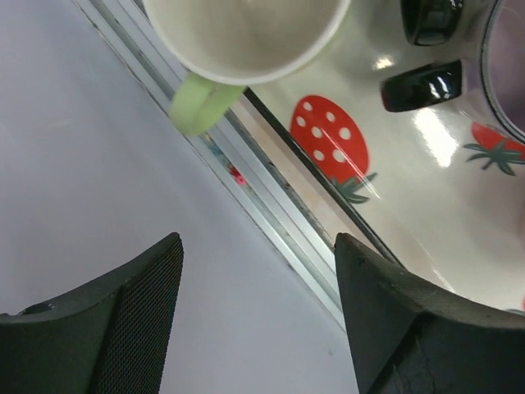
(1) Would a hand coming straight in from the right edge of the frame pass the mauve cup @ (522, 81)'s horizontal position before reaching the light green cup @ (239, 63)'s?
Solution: Yes.
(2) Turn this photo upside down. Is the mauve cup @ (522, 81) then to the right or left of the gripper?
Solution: Left.
